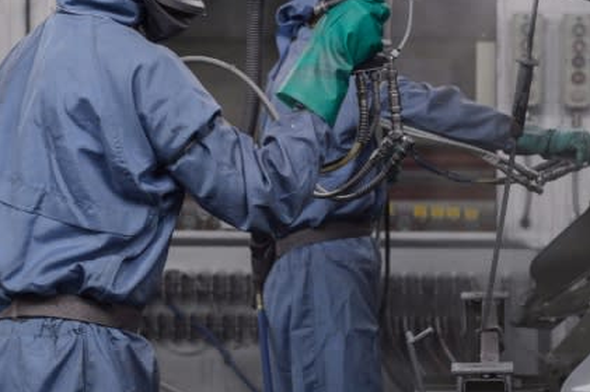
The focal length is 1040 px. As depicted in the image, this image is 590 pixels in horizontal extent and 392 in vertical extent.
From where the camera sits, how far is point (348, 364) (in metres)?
3.19

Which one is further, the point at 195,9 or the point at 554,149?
the point at 554,149

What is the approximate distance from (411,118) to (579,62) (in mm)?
1281

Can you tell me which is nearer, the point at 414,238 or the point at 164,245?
the point at 164,245

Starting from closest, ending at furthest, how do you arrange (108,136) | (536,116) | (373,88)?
1. (108,136)
2. (373,88)
3. (536,116)

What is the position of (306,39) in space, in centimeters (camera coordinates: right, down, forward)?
(4, -51, 340)

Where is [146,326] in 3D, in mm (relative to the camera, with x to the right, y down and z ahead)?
(-665, 586, 4718)

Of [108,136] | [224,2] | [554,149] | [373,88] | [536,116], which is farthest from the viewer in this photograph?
[224,2]

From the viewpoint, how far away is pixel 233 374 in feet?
15.5

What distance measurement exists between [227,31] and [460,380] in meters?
3.89

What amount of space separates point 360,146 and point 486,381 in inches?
26.1

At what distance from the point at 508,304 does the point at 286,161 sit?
2.59 metres

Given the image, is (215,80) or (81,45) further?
(215,80)

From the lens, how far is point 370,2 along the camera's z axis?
232 cm

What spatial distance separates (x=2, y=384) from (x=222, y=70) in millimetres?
4108

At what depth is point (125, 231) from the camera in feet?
6.46

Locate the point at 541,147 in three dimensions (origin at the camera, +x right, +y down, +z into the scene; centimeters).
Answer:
(81, -16, 340)

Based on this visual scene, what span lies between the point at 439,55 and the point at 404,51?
0.64 ft

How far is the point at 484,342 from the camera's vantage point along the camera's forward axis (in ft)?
8.21

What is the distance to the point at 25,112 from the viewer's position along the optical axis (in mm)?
1974

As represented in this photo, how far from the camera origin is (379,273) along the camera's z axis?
3503 mm

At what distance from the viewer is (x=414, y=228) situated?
464 centimetres

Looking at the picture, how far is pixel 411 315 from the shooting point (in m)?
4.54
